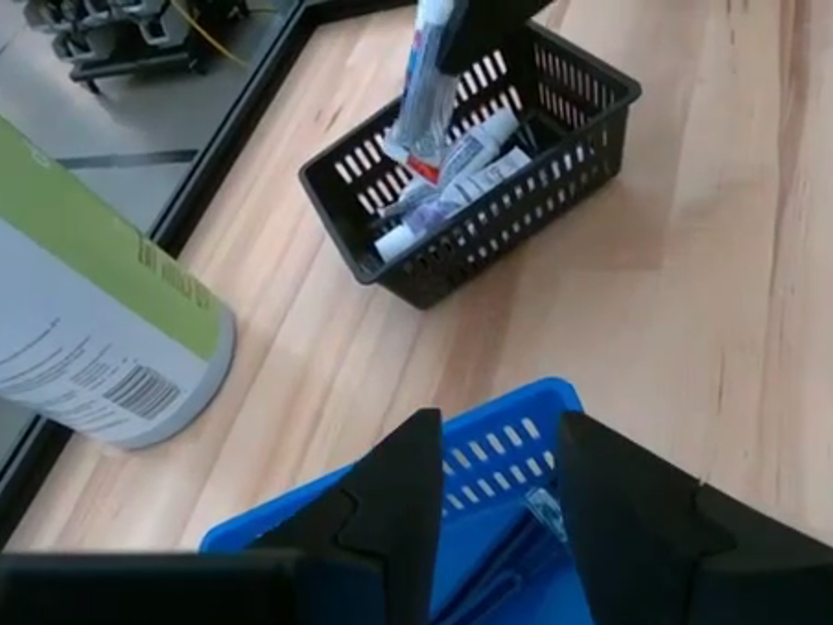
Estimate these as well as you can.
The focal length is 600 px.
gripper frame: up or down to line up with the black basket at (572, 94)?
up
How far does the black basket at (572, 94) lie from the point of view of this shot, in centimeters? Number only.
32.0
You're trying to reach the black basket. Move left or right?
right
